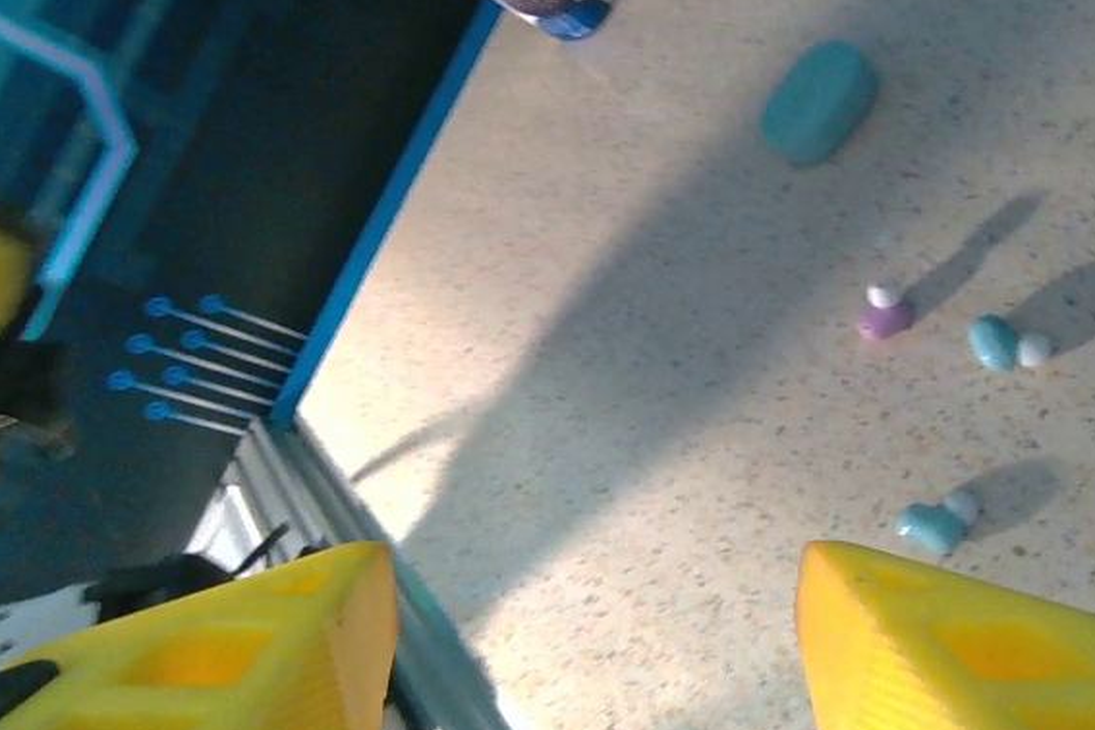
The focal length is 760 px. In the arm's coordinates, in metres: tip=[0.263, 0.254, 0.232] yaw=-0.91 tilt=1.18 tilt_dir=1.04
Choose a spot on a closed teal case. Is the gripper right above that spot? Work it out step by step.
Closed teal case: pixel (819, 101)
Spot straight below the gripper: (1074, 698)
Offset right in the picture ≈ -0.021 m
Offset up in the picture ≈ 0.250 m
Picture right, in the arm's axes = (cos(yaw), sin(yaw)) = (cos(-0.91), sin(-0.91)) = (0.614, -0.790)
Picture up, in the arm's axes = (-sin(yaw), cos(yaw)) = (0.790, 0.614)
Move = offset right × picture right + offset up × picture up = -0.021 × (0.614, -0.790) + 0.250 × (0.790, 0.614) = (0.185, 0.170) m
New position = tip + move = (0.263, 0.254) + (0.185, 0.170) = (0.448, 0.424) m
Distance to move = √(0.185² + 0.170²) = 0.251 m
Lined up (within 0.02 m)? 0.251 ≥ 0.02, so no
